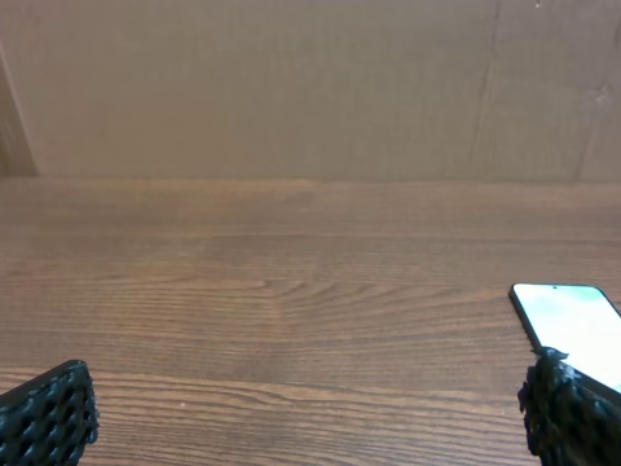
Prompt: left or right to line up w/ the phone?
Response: Right

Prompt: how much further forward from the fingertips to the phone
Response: ~19.3 centimetres

